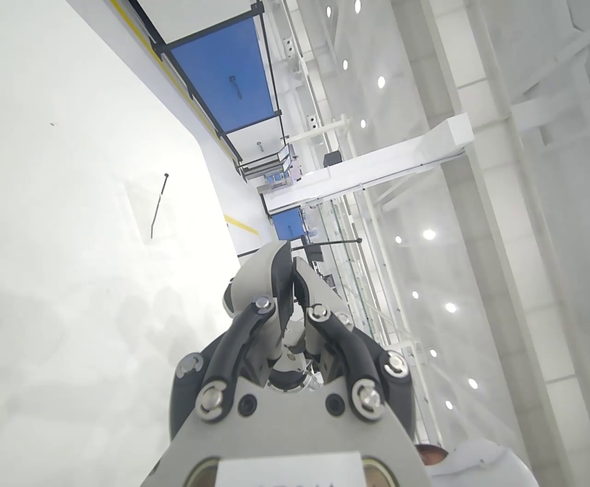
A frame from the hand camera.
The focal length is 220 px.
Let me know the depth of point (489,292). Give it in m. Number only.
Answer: 2.724
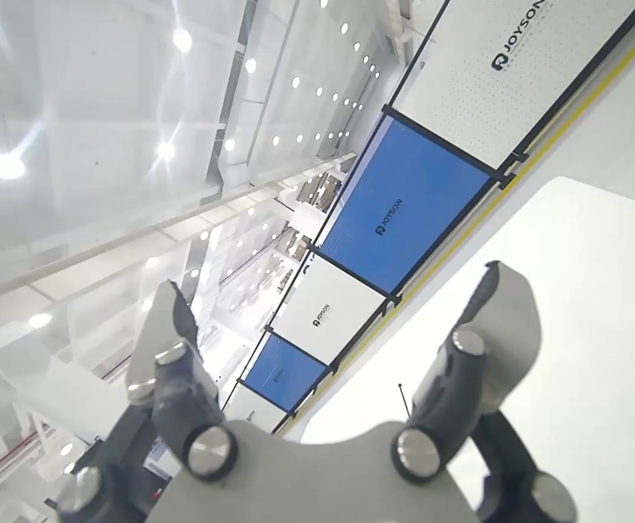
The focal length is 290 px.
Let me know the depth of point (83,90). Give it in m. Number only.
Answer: 4.915
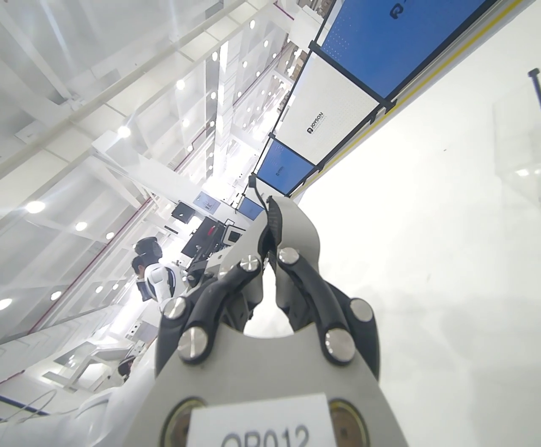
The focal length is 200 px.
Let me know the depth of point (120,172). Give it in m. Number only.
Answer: 5.555
